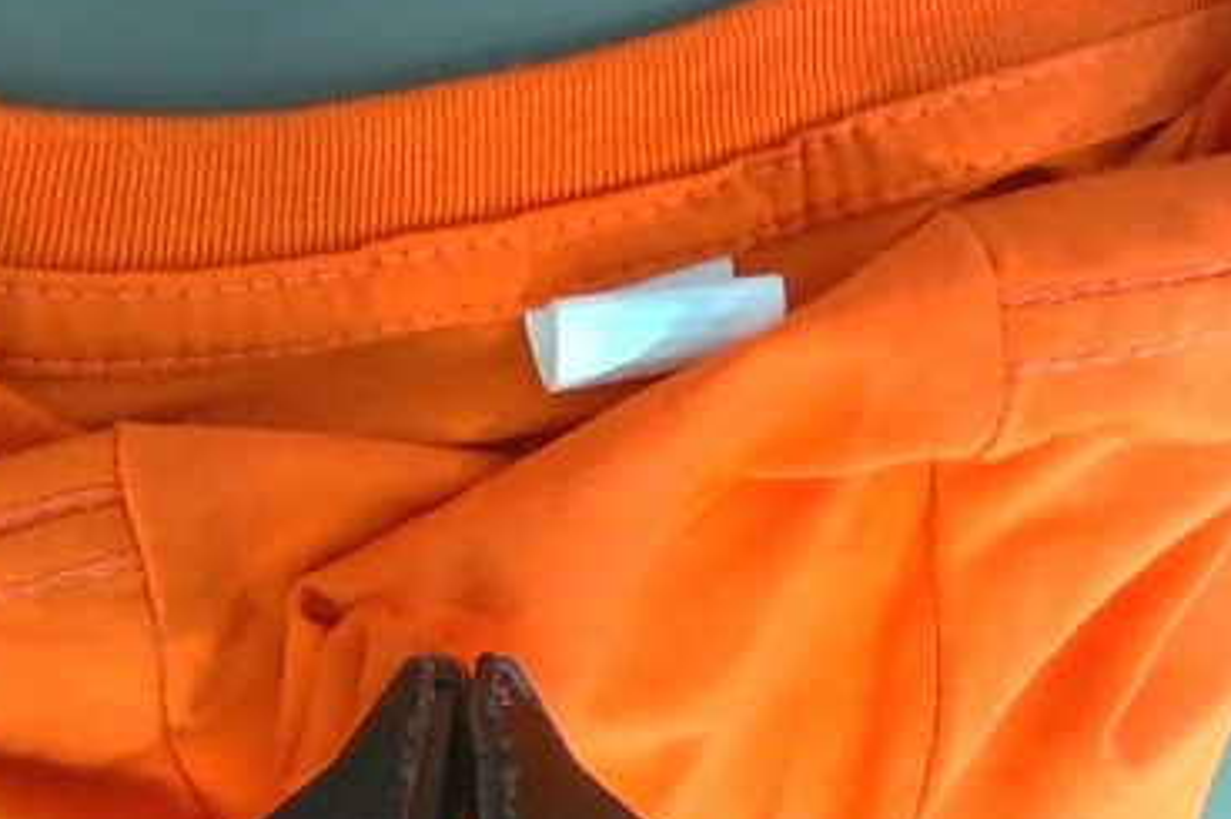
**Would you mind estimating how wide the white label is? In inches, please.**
0.4 inches

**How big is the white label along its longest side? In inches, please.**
1.1 inches

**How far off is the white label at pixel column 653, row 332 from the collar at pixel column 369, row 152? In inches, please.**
1.4 inches

